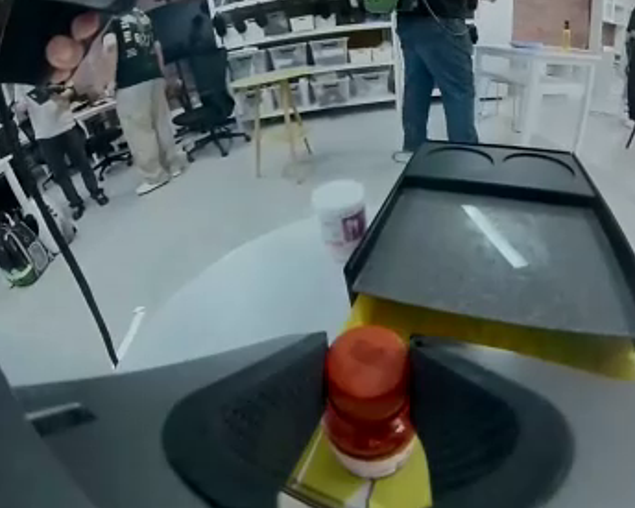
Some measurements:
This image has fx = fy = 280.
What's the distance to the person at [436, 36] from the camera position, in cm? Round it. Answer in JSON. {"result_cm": 115}
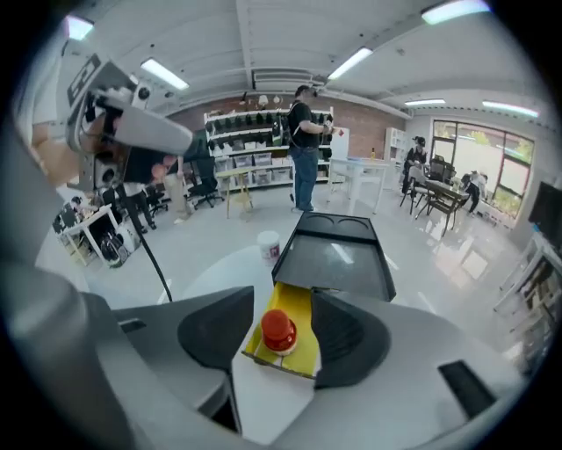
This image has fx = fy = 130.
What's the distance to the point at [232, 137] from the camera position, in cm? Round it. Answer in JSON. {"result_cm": 272}
